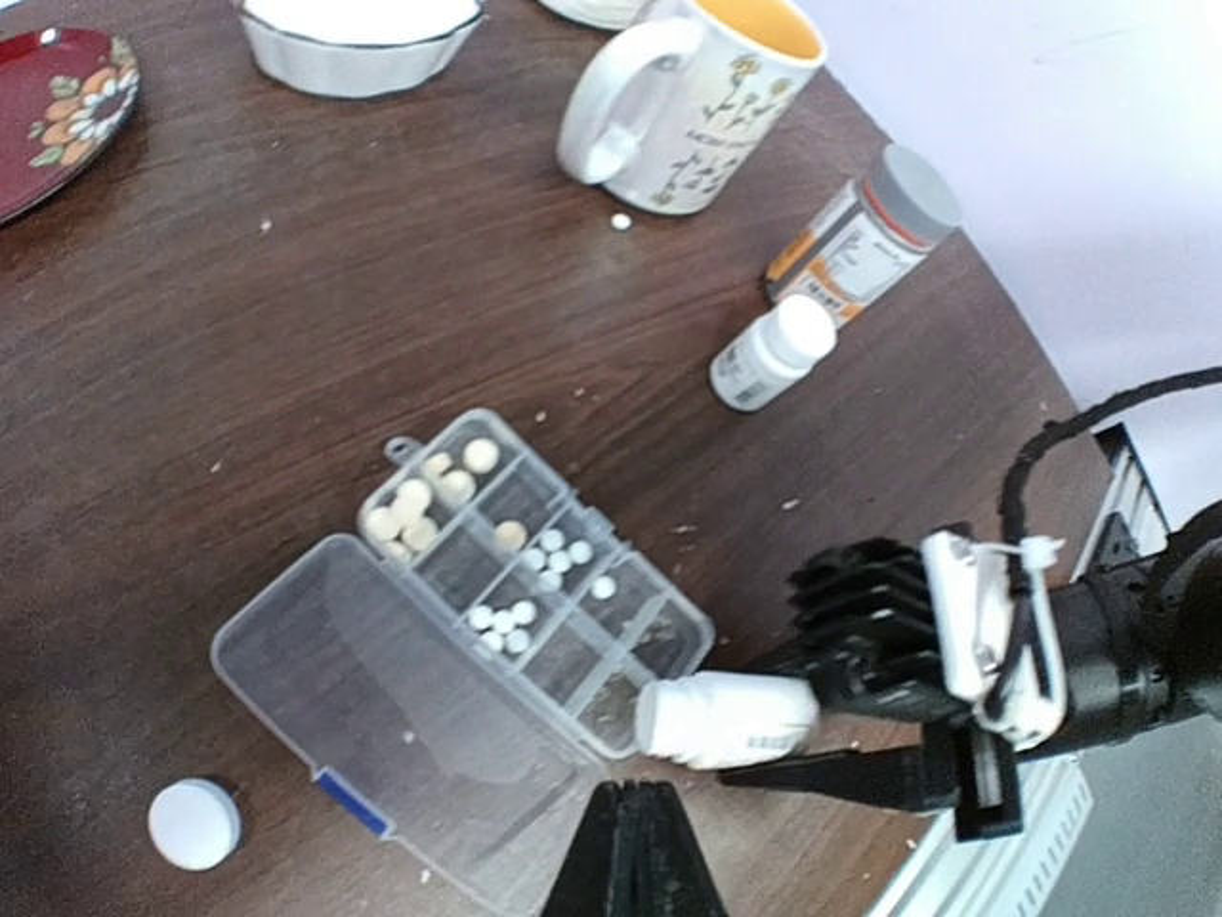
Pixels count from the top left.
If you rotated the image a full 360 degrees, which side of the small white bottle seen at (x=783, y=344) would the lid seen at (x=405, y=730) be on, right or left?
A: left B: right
A
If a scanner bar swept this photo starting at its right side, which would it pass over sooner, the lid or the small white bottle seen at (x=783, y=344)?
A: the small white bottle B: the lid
A
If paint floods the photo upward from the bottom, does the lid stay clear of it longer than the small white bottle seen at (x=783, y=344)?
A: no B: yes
A
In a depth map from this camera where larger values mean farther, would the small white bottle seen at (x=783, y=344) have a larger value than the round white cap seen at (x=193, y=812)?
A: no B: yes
B
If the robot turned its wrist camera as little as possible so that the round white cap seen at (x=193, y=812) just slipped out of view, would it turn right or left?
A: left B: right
B
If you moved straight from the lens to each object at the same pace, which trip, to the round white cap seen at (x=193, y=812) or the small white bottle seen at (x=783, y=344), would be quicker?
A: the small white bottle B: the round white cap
B
